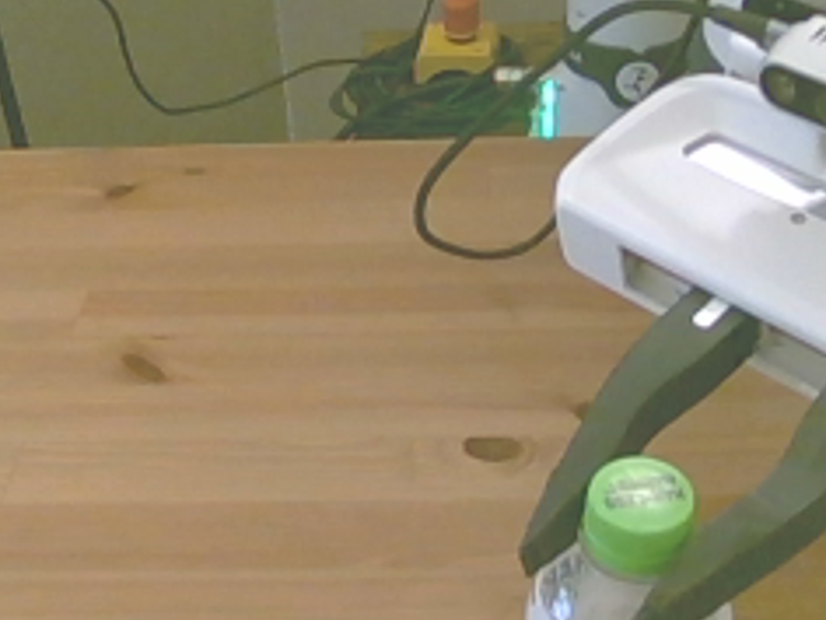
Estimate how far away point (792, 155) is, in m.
0.44
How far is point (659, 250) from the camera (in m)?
0.42
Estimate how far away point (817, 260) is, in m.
0.41
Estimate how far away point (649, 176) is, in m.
0.45
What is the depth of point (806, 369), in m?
0.42
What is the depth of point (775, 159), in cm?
44.3
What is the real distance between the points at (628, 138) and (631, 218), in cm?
3.6
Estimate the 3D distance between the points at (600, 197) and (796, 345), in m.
0.08
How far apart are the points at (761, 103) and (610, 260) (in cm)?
7.1
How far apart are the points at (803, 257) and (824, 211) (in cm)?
2.3
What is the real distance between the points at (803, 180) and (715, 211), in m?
0.03
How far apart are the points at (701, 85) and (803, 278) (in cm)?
8.8
